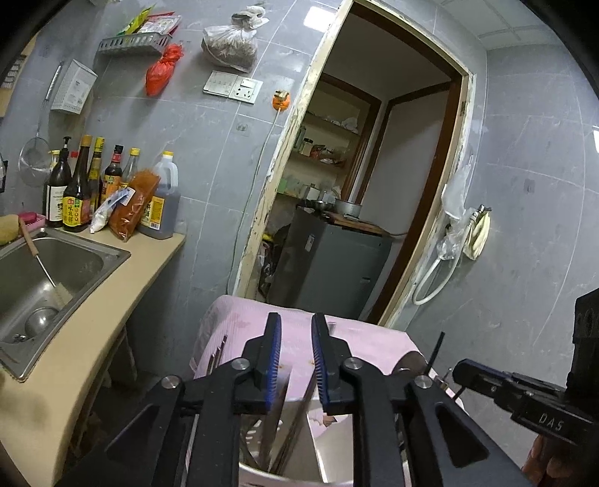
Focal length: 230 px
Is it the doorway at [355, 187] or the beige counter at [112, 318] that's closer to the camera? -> the beige counter
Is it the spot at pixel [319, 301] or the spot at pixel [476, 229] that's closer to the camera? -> the spot at pixel [476, 229]
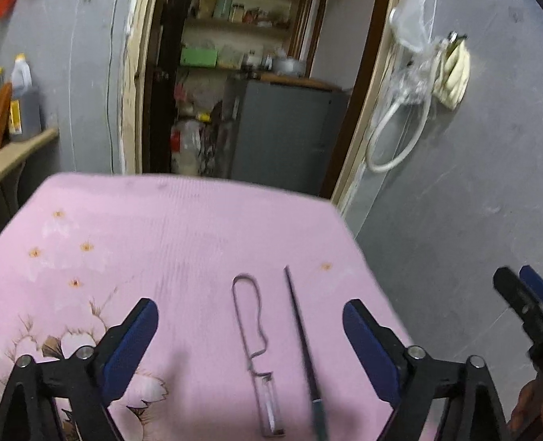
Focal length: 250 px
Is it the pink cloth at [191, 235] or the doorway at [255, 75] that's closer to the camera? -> the pink cloth
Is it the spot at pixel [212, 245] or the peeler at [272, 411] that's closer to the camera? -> the peeler at [272, 411]
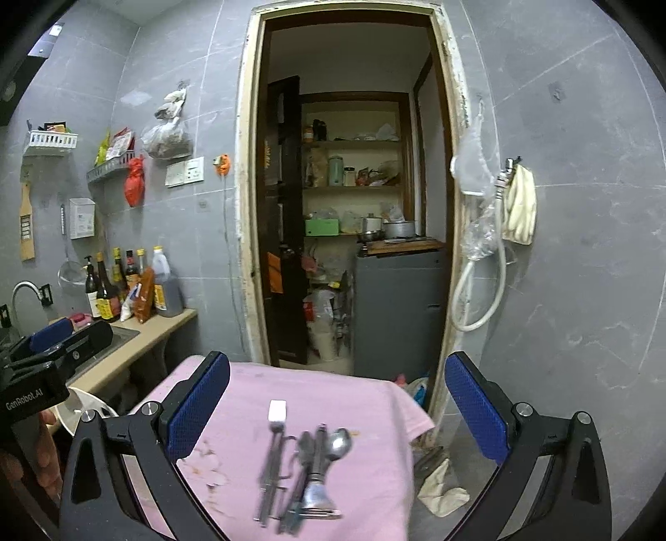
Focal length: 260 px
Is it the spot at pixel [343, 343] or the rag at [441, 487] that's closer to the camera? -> the rag at [441, 487]
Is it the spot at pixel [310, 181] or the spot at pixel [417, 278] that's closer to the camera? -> the spot at pixel [417, 278]
